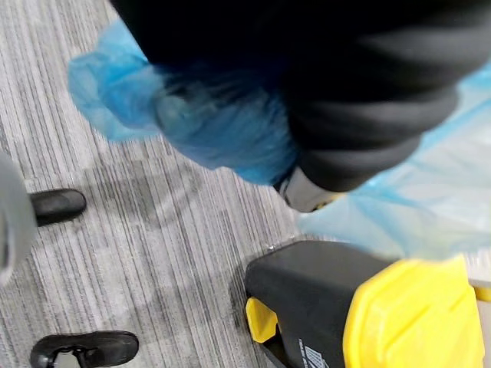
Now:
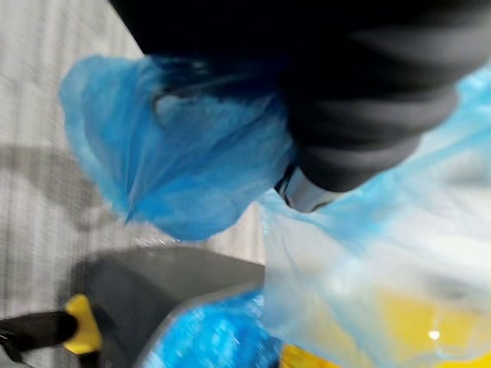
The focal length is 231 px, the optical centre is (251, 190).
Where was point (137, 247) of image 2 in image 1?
[268, 250]
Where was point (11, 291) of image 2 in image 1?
[207, 300]
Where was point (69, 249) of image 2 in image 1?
[228, 263]
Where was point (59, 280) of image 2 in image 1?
[230, 286]
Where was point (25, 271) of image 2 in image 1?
[210, 285]
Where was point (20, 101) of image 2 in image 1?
[169, 174]
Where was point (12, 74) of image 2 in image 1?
[159, 158]
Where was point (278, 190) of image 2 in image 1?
on the gripper
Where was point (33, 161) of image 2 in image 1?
[190, 211]
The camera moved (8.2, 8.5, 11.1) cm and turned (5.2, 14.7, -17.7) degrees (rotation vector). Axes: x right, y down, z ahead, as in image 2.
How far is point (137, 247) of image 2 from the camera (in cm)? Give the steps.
In image 1: (268, 250)
Lens distortion: small
Corrected for the turn = (268, 250) rotated by (-5.2, -14.7, 17.7) degrees = (185, 268)
Disparity in x = 185 - 137 = 48 px
Pixels from centre = 185 - 251 = -66 px
Depth = (focal length * move right - pixels from centre * move ahead) / disparity = (231 * 8.2 - (-66) * 11.1) / 48 = (1894.2 - (-732.6)) / 48 = 2626.8 / 48 = 54.7 cm
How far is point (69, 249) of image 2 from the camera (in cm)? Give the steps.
In image 1: (228, 263)
Lens distortion: small
Corrected for the turn = (228, 263) rotated by (-5.2, -14.7, 17.7) degrees = (136, 272)
Disparity in x = 136 - 69 = 67 px
Pixels from centre = 136 - 251 = -115 px
Depth = (focal length * move right - pixels from centre * move ahead) / disparity = (231 * 8.2 - (-115) * 11.1) / 67 = (1894.2 - (-1276.5)) / 67 = 3170.7 / 67 = 47.3 cm
